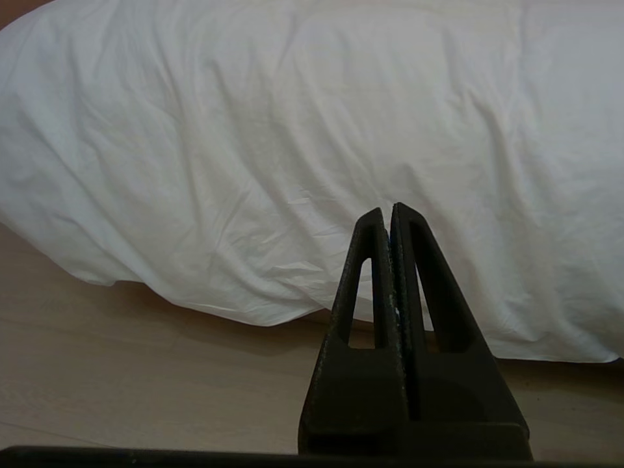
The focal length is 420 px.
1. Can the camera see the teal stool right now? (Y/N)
N
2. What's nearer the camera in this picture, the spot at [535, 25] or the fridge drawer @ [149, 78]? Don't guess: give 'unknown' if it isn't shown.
unknown
